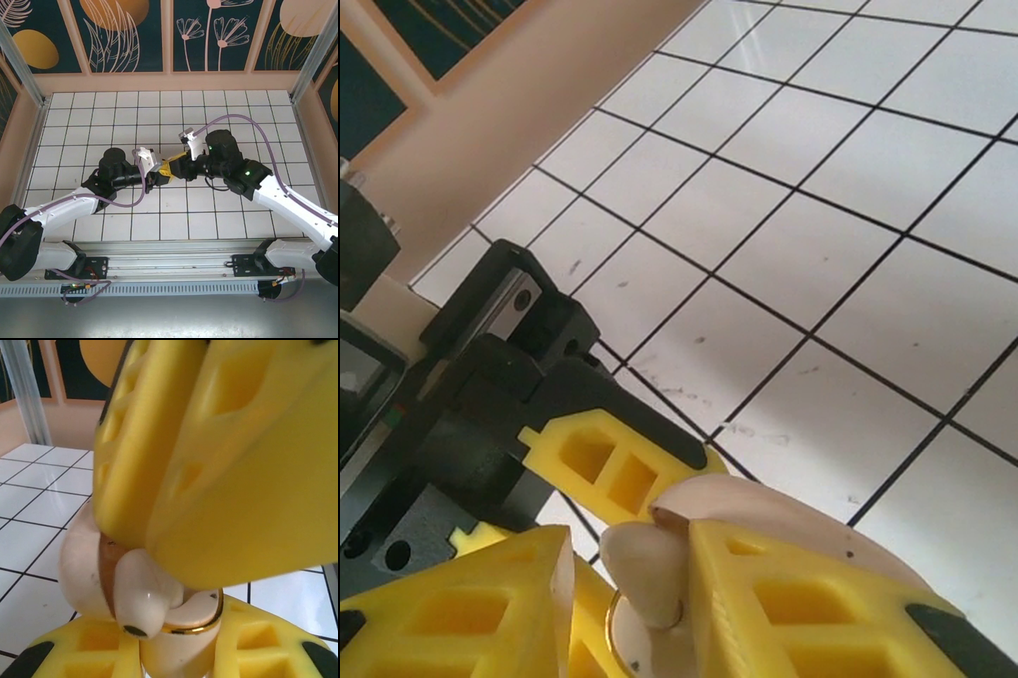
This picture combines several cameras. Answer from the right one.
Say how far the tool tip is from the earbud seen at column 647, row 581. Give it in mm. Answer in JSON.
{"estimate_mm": 7}
